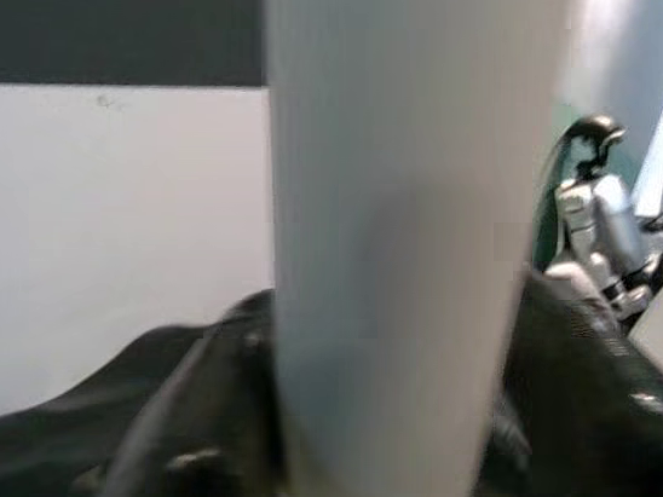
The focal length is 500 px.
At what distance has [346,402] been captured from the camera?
0.206ft

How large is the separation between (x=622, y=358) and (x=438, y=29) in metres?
0.047

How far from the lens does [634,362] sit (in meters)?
0.062

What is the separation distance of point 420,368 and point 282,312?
0.74 inches

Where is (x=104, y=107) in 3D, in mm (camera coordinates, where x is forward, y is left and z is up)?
(516, 237, 148)

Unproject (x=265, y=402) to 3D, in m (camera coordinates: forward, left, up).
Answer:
(0.064, 0.008, -0.020)

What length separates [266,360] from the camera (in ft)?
0.223

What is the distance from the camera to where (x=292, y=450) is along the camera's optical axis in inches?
2.71

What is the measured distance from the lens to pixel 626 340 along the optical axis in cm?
6.4

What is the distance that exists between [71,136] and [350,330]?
1.726 ft

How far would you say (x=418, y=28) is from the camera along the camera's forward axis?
0.056m

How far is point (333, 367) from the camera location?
0.062 meters

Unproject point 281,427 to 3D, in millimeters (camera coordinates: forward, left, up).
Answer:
(68, 7, -25)

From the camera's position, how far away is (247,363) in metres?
0.065

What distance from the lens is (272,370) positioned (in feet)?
0.224
